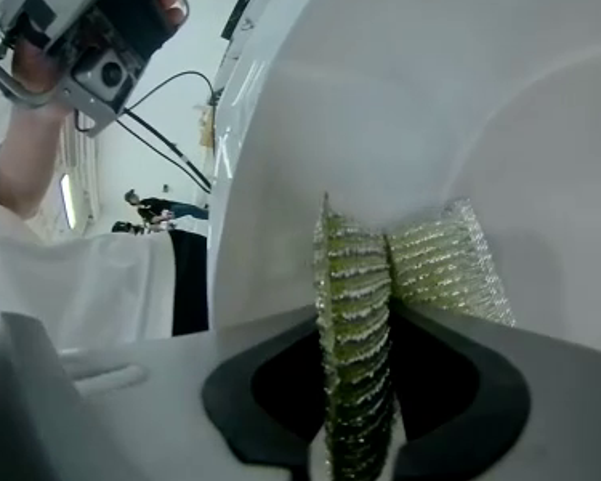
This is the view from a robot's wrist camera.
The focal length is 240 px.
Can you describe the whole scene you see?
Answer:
Sparkly green, ridged mesh material is between my dark gripper fingers, in front of a large, smooth white curved surface. At the upper left, a hand holds a device with a camera on it. A person in dark clothing is in the background of a bright white room.
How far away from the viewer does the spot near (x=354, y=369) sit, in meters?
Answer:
0.087 m.
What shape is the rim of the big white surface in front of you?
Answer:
Curved
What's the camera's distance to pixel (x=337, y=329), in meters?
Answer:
0.088 m.
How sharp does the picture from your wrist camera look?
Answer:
Rather soft and slightly blurry
